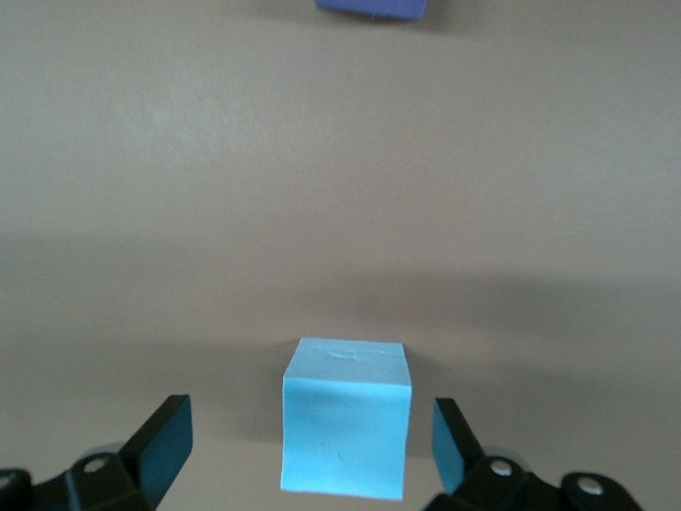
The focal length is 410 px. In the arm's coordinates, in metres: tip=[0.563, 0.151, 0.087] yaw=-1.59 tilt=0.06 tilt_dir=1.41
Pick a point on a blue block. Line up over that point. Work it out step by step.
Blue block: pixel (346, 416)
Going straight down, the gripper lands at: (324, 371)
Error right in the image: about 0.010 m
Error up in the image: about -0.019 m
Image right, in the arm's axes = (cos(yaw), sin(yaw)) = (cos(-1.59), sin(-1.59)) = (-0.019, -1.000)
Image up, in the arm's axes = (-sin(yaw), cos(yaw)) = (1.000, -0.019)
Move = error right * image right + error up * image up = 0.010 * (-0.019, -1.000) + (-0.019) * (1.000, -0.019) = (-0.019, -0.010) m
New position = tip + move = (0.563, 0.151) + (-0.019, -0.010) = (0.544, 0.141) m
Length of the move = sqrt((-0.019)^2 + (-0.010)^2) = 0.021 m
Lined up already (within 0.02 m)? 0.021 >= 0.02, so no
